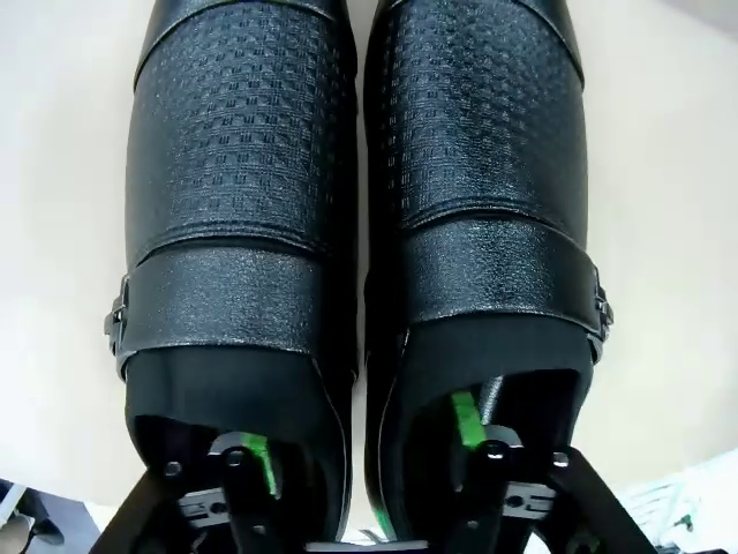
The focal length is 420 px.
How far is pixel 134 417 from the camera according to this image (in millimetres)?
90

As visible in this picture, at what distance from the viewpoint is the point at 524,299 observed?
0.094 m

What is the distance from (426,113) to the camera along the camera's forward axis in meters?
0.106

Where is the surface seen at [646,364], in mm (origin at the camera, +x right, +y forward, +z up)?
(169, 212, -49)

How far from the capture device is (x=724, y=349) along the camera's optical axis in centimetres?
21.7

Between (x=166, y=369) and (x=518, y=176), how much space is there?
10.0cm

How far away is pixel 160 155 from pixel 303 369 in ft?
0.230

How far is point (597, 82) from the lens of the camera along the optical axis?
158 mm

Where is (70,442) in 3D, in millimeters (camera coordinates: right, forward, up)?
(-185, 200, -99)

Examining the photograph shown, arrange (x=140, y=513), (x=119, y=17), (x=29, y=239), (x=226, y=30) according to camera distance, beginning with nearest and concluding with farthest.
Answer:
(x=140, y=513) < (x=226, y=30) < (x=119, y=17) < (x=29, y=239)

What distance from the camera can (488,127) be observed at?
0.335 feet

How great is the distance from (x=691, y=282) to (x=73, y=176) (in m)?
0.334

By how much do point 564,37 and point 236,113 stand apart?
10.8cm

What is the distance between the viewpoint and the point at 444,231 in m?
0.101

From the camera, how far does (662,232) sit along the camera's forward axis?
0.185m

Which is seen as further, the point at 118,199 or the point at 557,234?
the point at 118,199

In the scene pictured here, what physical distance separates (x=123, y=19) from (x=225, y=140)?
0.365ft

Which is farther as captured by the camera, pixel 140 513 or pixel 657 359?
pixel 657 359

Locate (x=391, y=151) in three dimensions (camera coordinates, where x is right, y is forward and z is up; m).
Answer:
(0.006, 0.112, 0.036)

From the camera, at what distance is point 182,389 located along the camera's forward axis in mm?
87

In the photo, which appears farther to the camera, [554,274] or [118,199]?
[118,199]

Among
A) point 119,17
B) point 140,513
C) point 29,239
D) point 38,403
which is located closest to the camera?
point 140,513

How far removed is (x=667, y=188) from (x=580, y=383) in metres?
0.149
